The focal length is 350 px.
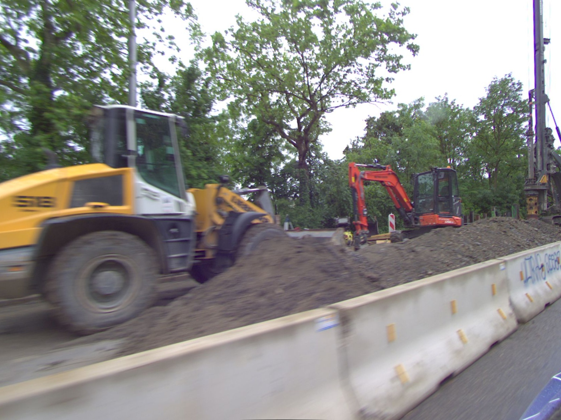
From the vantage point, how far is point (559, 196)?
29810 millimetres

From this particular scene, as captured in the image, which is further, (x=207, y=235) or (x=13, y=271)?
(x=207, y=235)

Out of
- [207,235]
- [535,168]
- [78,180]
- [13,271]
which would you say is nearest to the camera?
[13,271]

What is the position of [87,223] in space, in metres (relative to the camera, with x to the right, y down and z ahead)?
(-2.67, 0.18, 4.84)

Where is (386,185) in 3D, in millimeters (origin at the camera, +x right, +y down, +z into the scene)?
(3464, -773, 11311)

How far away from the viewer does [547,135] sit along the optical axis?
28948mm

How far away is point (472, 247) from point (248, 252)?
389cm

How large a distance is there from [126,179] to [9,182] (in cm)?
135

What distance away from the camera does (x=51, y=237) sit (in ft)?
15.1

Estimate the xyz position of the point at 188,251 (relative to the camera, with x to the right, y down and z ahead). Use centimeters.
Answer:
(-140, 60, 533)

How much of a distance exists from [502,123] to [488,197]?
8367mm

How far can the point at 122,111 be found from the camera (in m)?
5.07

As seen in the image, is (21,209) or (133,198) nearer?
(21,209)

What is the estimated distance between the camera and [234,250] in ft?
19.3

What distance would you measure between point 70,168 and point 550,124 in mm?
35901

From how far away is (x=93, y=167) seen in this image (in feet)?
16.4

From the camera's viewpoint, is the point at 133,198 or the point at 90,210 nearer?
the point at 90,210

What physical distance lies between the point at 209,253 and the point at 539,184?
31616 millimetres

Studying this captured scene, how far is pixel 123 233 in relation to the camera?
15.3 ft

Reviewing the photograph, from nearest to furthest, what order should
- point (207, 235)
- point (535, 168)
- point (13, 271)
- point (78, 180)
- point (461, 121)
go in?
point (13, 271)
point (78, 180)
point (207, 235)
point (535, 168)
point (461, 121)

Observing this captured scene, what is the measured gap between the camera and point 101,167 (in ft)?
16.5

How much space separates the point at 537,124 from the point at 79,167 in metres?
35.6

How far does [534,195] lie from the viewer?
93.8 ft
